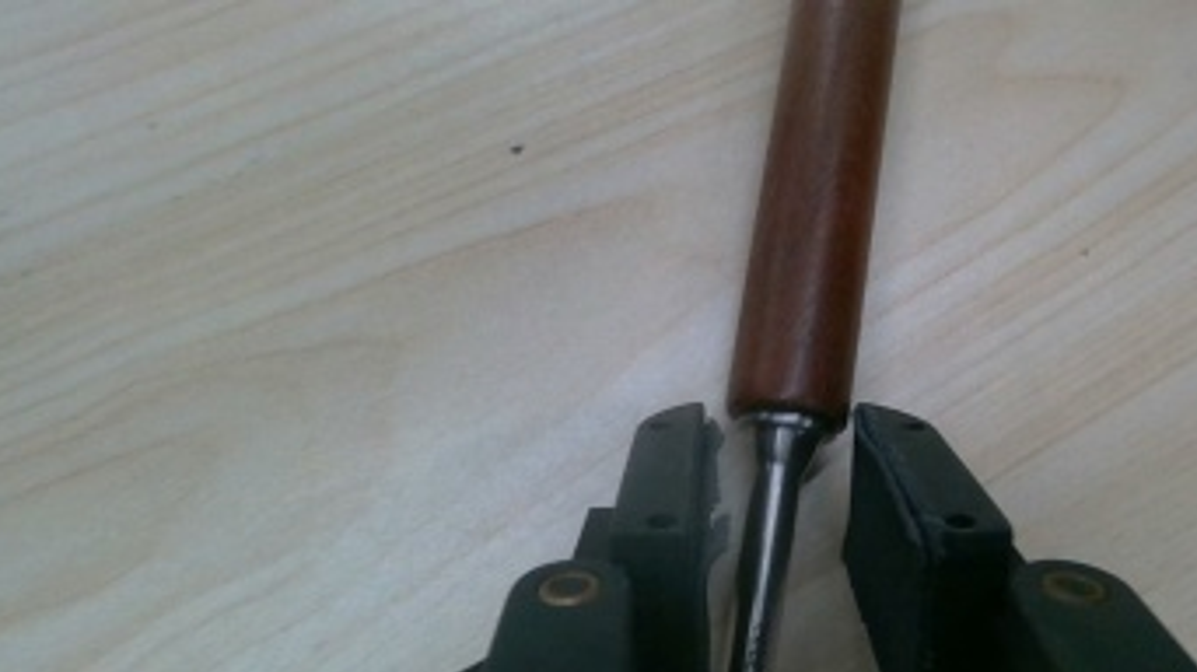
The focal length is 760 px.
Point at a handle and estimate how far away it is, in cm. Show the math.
Location: (817, 197)
Edge pixels: (760, 201), (871, 216)
Apparent size = sqrt((871 - 760)**2 + (216 - 201)**2) = 112 px
Real size ~ 1.5 cm
Distance = focal length * real size / apparent size = 760 * 1.5 / 112 = 10.2 cm
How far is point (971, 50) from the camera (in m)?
0.137
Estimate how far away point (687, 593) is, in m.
0.073
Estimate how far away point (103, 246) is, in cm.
11.9
